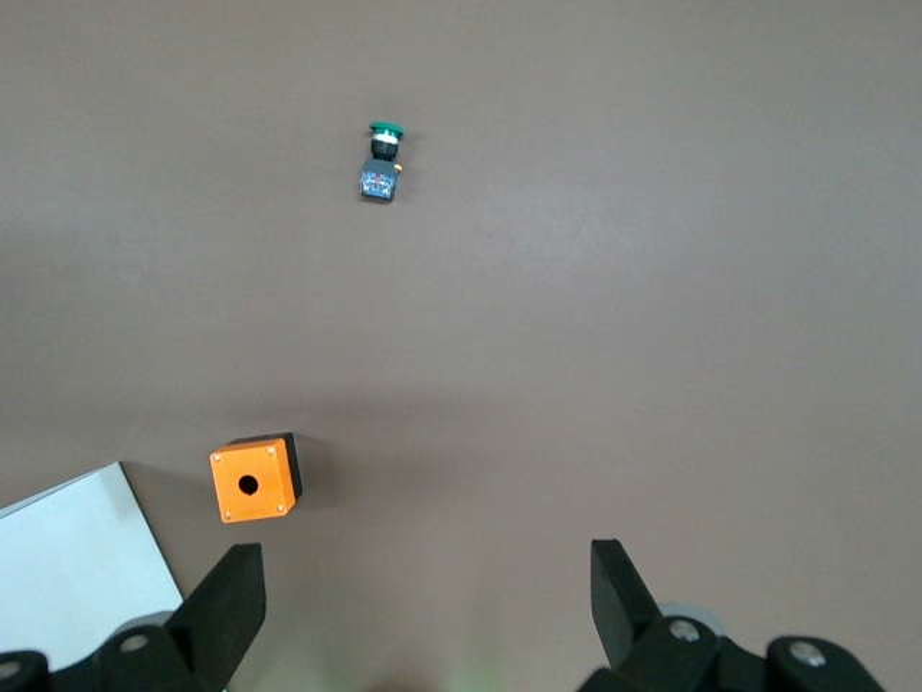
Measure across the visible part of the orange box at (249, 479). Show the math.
True size ≈ 8.9 cm
Edges: (215, 485), (299, 471)
Size in the image = √((299 - 215)² + (485 - 471)²) = 85 px
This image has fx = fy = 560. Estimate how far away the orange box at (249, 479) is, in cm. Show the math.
Distance = focal length · true size / size in the image = 560 · 8.9 / 85 = 58.6 cm
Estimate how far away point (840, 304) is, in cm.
63.4
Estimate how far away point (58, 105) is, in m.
0.62
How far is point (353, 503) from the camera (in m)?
0.67
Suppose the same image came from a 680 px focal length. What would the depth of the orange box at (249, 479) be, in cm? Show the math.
Distance = focal length · true size / size in the image = 680 · 8.9 / 85 = 71.2 cm
